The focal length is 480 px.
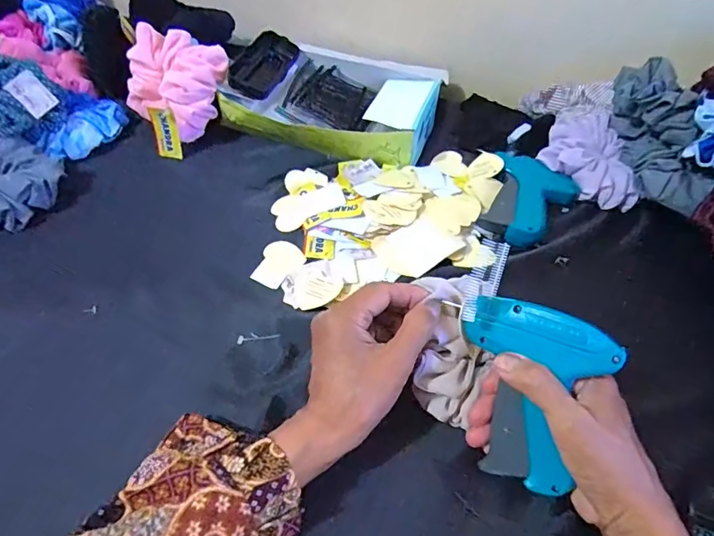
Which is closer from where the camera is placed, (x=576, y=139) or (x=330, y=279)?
(x=330, y=279)

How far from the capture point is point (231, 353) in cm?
40.5

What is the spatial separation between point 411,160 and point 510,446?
328 mm

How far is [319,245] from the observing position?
1.556 feet

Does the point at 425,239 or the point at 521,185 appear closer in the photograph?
the point at 425,239

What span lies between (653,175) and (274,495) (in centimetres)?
44.2

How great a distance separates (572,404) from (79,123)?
1.847ft

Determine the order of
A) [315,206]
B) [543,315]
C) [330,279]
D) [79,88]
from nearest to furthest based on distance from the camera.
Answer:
[543,315] < [330,279] < [315,206] < [79,88]

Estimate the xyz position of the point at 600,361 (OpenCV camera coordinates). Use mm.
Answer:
(153, 59, 301)

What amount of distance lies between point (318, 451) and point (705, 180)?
43.6 cm

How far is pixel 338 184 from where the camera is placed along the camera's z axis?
1.719ft

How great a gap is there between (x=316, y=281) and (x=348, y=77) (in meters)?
0.300

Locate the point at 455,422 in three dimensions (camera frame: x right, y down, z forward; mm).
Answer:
(72, 113, 352)

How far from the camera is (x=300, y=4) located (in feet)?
2.649

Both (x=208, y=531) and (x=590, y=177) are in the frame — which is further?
(x=590, y=177)

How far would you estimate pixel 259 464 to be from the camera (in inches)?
11.29

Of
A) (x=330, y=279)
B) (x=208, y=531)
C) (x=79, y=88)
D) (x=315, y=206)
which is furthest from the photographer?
(x=79, y=88)

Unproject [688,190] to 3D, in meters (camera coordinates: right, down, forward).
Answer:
(0.317, -0.074, 0.457)

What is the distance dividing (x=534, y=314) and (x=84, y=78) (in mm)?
621

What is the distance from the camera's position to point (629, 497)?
0.271 m

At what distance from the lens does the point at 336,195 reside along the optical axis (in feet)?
1.646

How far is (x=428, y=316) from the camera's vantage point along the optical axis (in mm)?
334

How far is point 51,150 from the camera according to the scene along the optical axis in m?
0.521
